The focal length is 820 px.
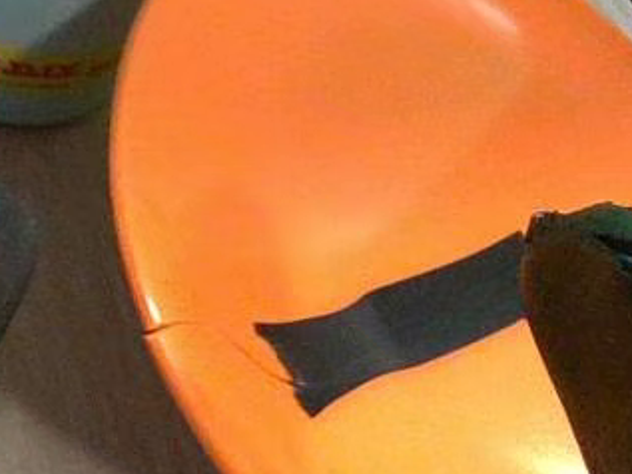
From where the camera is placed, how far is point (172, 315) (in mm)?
131

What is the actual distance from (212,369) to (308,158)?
9.3 centimetres

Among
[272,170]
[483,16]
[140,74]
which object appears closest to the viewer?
[140,74]

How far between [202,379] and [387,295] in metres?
0.071

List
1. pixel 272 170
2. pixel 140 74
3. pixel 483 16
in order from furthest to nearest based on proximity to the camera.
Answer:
pixel 483 16
pixel 272 170
pixel 140 74

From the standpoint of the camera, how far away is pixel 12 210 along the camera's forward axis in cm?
9.0

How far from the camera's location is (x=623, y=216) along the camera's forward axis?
94 mm

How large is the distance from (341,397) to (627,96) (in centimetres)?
17.0

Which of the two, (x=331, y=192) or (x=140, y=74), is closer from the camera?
(x=140, y=74)

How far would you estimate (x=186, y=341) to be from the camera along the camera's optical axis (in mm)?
130

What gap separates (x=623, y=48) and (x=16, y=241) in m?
0.249

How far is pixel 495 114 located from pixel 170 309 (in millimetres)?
159

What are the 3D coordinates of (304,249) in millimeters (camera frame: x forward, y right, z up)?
(206, -3, -3)

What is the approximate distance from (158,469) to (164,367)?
83 mm

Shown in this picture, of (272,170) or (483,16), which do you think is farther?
(483,16)

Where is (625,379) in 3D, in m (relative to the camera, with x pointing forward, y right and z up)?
(0.086, 0.030, -0.014)

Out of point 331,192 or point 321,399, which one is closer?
point 321,399

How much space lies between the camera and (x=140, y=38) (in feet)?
0.535

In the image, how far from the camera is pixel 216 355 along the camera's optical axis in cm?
13.4

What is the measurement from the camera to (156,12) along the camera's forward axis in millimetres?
171

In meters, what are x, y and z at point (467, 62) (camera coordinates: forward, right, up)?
(0.259, 0.047, 0.055)

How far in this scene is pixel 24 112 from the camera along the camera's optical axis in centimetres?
22.5

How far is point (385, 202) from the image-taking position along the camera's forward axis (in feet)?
0.756
